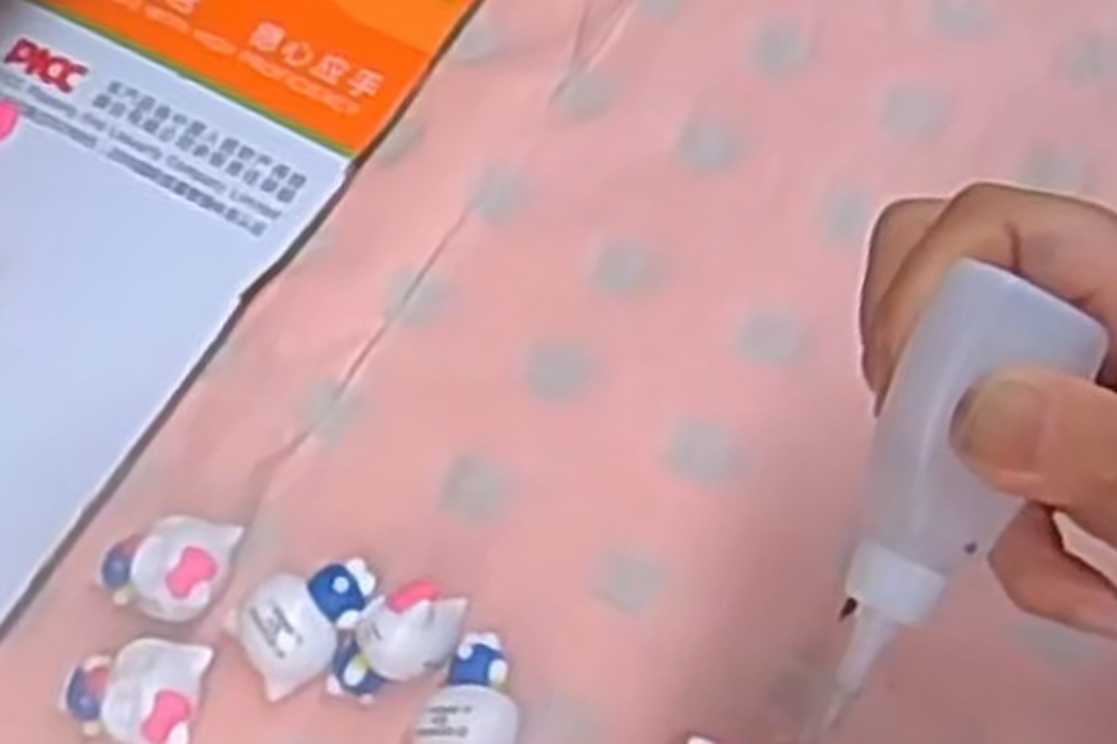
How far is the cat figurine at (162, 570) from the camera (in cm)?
38.9
